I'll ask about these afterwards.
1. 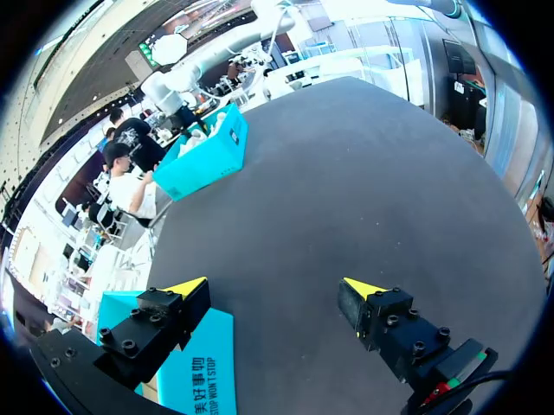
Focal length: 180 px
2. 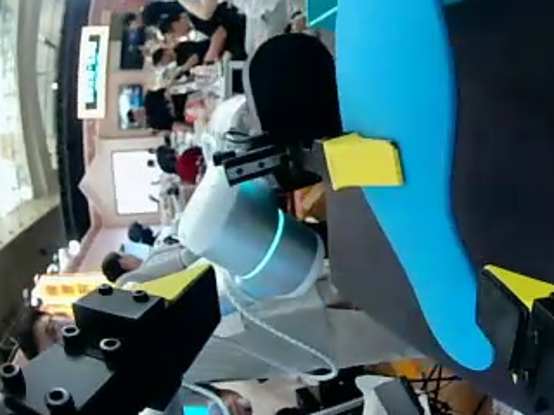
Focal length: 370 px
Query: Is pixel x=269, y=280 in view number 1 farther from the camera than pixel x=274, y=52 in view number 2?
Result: yes
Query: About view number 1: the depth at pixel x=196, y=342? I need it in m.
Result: 0.178 m
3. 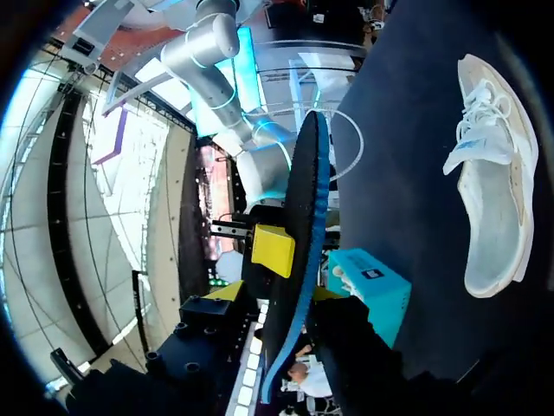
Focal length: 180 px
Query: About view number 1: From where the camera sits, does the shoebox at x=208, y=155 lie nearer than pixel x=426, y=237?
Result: no
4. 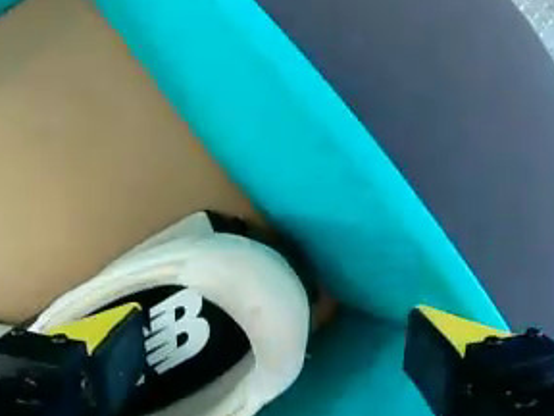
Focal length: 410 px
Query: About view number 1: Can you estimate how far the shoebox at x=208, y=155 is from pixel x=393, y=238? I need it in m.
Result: 0.498 m
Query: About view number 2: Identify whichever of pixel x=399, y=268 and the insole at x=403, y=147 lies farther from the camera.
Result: pixel x=399, y=268
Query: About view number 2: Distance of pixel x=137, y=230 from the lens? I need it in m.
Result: 3.123 m
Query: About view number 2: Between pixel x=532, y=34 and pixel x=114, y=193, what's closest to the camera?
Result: pixel x=532, y=34
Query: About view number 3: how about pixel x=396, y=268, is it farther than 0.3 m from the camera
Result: yes
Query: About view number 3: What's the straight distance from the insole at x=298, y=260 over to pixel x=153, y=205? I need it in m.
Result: 6.022 m
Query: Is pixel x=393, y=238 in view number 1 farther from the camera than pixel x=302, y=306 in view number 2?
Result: no
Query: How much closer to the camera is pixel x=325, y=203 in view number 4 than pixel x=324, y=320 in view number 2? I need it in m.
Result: 0.940 m
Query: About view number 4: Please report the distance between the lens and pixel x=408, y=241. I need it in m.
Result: 0.112 m
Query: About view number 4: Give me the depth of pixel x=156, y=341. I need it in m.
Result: 0.172 m
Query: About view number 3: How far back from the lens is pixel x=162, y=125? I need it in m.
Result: 4.465 m
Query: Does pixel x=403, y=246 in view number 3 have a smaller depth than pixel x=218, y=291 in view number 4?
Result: no
